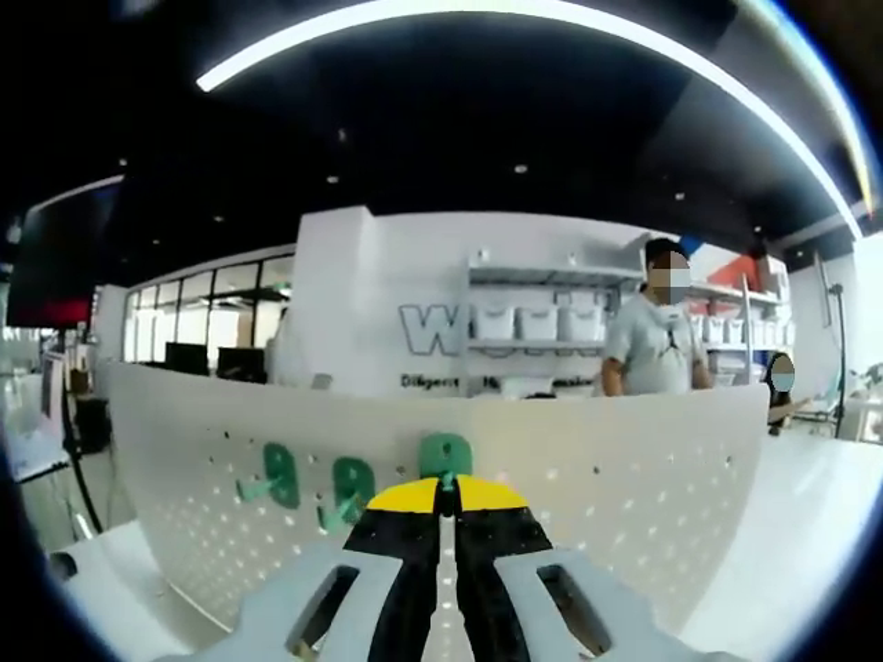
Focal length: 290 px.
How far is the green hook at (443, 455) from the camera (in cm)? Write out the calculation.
True size: about 2.6 cm
Edge pixels: (418, 455), (472, 455)
Size in pixels = 472 - 418 = 54 px
Depth = focal length * true size / size in pixels = 290 * 2.6 / 54 = 14.0 cm
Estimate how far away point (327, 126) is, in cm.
160.7
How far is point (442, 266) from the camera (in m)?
2.705
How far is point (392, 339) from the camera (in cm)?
271.4
